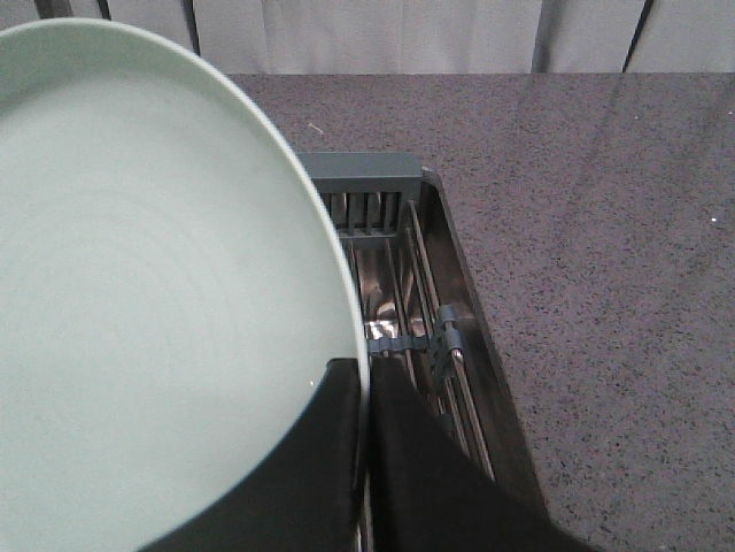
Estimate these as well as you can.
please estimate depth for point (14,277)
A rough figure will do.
6 inches
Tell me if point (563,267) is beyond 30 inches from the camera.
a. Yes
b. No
b.
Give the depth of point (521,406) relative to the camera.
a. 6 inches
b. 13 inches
b.
